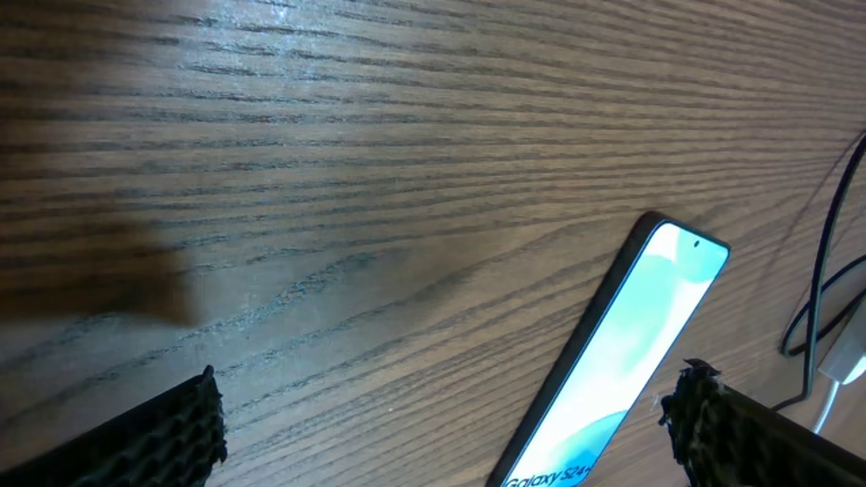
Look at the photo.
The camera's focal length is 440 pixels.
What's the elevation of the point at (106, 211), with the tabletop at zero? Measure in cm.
0.0
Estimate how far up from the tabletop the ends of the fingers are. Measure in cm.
4.1
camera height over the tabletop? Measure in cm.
9.9
